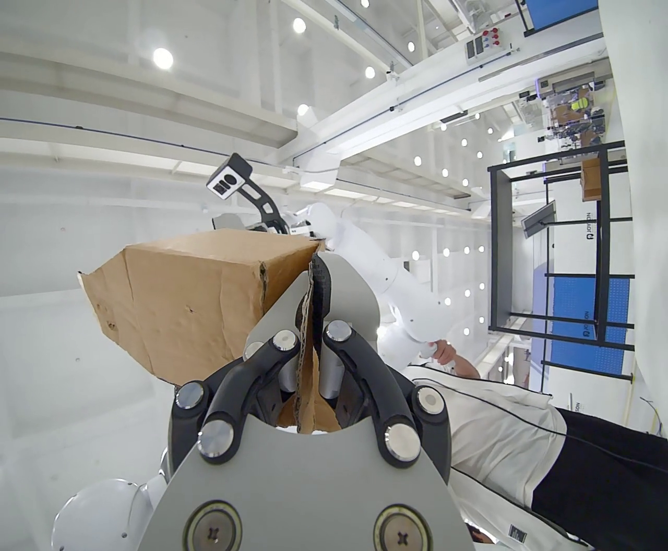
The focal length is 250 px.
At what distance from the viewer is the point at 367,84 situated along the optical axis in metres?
4.119

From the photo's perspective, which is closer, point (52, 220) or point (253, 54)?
point (52, 220)

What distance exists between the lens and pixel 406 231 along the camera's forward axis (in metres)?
4.951

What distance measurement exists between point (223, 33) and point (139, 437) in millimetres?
4579

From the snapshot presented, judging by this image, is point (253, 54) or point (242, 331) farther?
point (253, 54)

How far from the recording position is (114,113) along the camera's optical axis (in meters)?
2.372

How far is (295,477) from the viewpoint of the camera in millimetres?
51

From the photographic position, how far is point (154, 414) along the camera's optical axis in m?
2.341

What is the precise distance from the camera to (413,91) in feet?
9.873

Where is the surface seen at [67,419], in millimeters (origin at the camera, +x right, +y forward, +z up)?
(-2282, 2002, -1338)

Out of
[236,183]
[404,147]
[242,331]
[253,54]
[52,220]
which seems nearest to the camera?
[242,331]

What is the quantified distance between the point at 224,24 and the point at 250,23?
35.7 cm

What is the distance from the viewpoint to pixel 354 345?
8.2 centimetres

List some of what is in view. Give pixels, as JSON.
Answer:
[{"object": "carton", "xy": [198, 292]}]

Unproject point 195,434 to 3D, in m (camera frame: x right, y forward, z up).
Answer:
(-0.033, 0.061, -0.042)

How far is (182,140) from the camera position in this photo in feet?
9.099

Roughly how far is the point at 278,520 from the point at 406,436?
0.105 ft

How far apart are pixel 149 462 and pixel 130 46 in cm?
419.7
